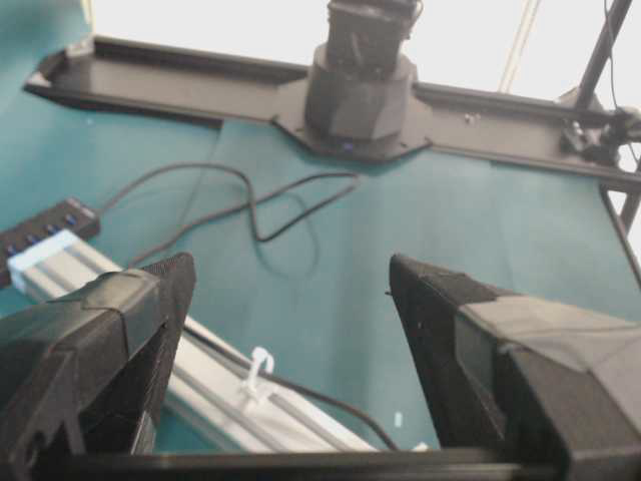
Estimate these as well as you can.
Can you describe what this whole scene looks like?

Two dark gripper fingers with greyish pads reach in from the bottom, above a teal work surface. A pale metal bar with a cable along it runs diagonally across the surface, and a black device with a row of ports sits at the left. At the back, a dark, chunky machine base stands at a black metal rail.

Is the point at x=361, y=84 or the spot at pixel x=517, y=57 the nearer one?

the point at x=361, y=84

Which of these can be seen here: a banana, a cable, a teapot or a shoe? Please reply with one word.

Cable

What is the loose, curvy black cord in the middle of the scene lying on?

The teal work surface

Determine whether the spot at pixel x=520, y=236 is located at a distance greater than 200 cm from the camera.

nope

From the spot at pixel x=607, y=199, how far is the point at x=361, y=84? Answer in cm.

32.0 cm

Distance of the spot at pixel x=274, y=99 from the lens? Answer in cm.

81.2 cm

